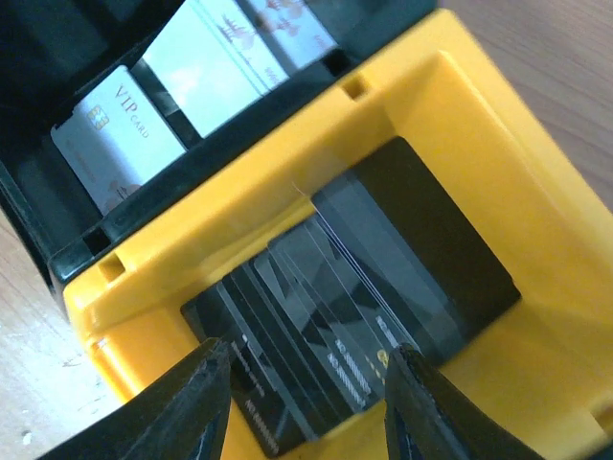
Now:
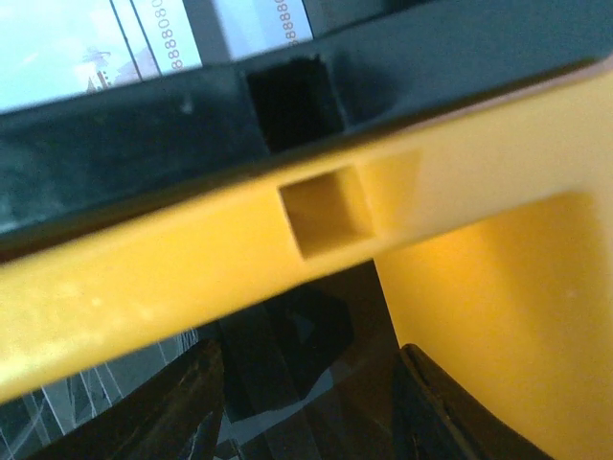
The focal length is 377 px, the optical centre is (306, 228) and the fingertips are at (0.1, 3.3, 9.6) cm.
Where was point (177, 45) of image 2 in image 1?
[274, 72]
